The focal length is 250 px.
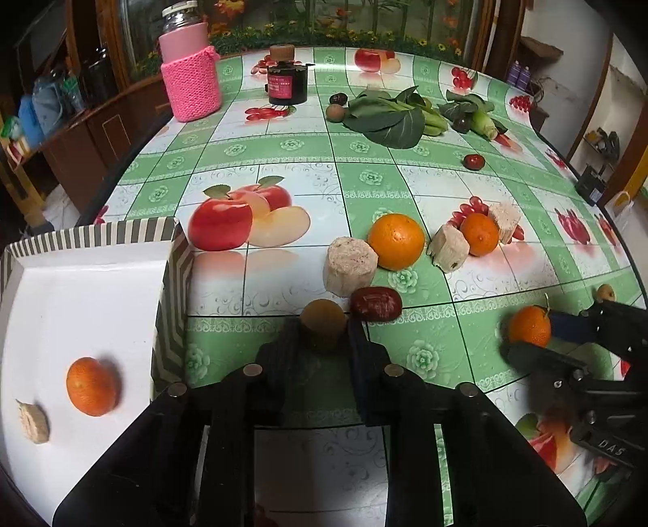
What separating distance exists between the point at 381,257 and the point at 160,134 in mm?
337

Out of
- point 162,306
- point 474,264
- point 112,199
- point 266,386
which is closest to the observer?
point 266,386

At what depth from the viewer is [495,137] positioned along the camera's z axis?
27.4 centimetres

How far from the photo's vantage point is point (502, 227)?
160mm

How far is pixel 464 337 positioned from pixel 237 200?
0.19 metres

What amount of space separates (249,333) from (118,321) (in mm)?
89

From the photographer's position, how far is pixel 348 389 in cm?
11.2

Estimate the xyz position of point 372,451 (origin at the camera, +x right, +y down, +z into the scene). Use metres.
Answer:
(0.024, 0.089, 0.093)

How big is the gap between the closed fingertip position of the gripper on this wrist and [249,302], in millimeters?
43

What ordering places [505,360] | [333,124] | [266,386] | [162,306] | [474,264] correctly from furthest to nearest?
[333,124], [474,264], [505,360], [162,306], [266,386]

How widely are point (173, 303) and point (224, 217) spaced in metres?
0.08

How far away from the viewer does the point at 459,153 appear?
0.25 metres

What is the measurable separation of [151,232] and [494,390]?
0.23m

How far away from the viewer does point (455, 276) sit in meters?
0.15

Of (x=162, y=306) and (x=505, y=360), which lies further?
(x=505, y=360)

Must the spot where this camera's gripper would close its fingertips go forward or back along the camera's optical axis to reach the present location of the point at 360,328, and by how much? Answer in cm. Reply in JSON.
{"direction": "back", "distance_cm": 2.2}

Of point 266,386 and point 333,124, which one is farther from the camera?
point 333,124

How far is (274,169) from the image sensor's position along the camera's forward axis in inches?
8.08

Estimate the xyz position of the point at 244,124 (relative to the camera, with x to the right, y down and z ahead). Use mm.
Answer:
(-93, -172, 261)

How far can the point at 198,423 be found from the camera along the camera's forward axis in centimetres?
6.3

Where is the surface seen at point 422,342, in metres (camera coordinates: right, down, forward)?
(0.056, 0.043, 0.126)

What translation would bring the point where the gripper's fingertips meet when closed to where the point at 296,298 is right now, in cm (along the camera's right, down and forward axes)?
(-1.3, -1.6, 0.9)

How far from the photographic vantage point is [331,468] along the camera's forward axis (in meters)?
0.09

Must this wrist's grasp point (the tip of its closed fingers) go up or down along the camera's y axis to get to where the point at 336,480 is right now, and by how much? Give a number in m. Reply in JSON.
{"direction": "down", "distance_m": 0.065}

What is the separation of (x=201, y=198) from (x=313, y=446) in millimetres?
192

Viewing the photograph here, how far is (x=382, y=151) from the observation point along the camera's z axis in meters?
0.23

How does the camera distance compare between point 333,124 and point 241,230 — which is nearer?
point 241,230
